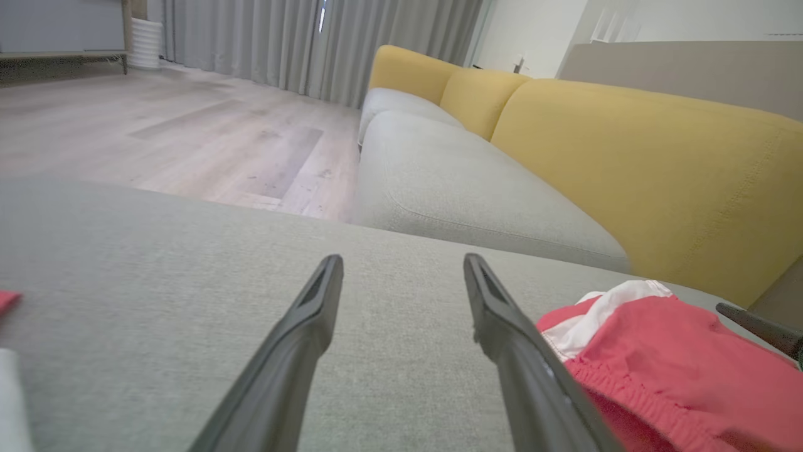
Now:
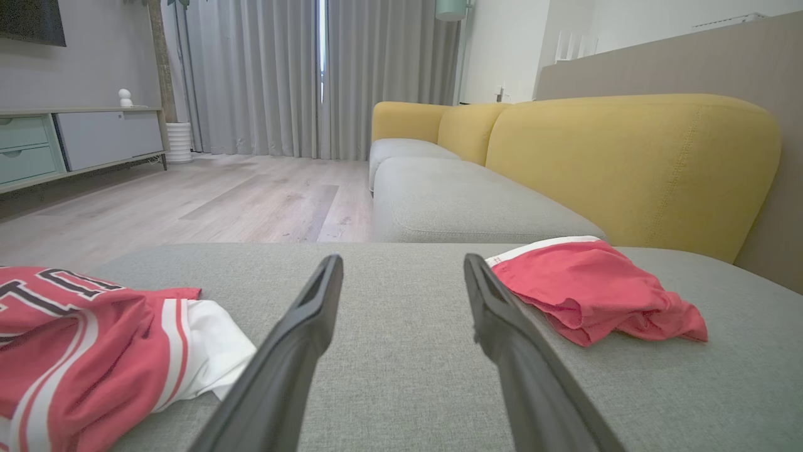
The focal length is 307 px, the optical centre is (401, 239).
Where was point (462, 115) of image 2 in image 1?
[473, 79]
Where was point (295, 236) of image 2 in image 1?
[263, 182]
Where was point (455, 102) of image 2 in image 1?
[467, 63]
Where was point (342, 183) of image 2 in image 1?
[327, 129]
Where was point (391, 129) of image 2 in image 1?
[392, 79]
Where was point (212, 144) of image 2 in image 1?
[187, 54]
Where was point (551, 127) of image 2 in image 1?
[581, 114]
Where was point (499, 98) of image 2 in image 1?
[517, 69]
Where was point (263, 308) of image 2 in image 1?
[120, 368]
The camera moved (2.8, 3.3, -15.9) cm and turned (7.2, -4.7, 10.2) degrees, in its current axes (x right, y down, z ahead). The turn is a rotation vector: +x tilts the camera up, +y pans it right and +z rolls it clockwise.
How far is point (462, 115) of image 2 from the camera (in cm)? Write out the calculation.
In image 1: (473, 79)
Lens distortion: small
Corrected for the turn = (473, 79) rotated by (-7.2, 4.7, -10.2) degrees = (470, 111)
Disparity in x = 470 − 462 = 8 px, too small to triangulate
Depth by eye ≈ 213.0 cm
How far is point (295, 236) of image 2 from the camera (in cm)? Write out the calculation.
In image 1: (263, 182)
Lens distortion: small
Corrected for the turn = (263, 182) rotated by (-7.2, 4.7, -10.2) degrees = (289, 244)
Disparity in y = 244 − 236 = 8 px, too small to triangulate
Depth by eye ≈ 142.1 cm
